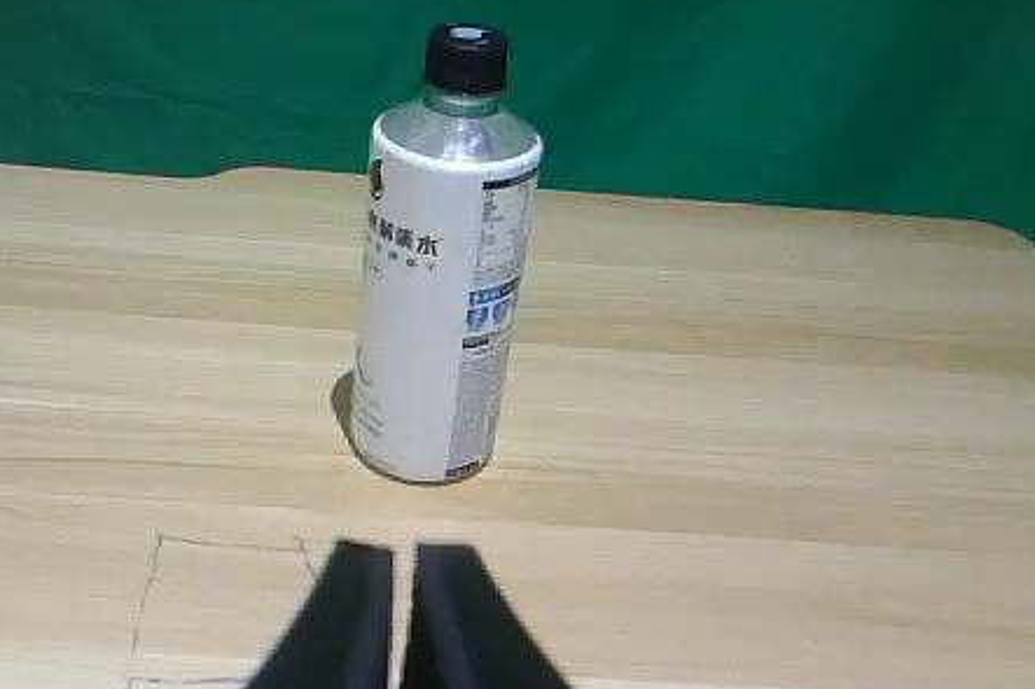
Input: What is the longest dimension of the bottle?
Output: 192mm
Input: How much jaw opening does the bottle require?
Output: 62mm
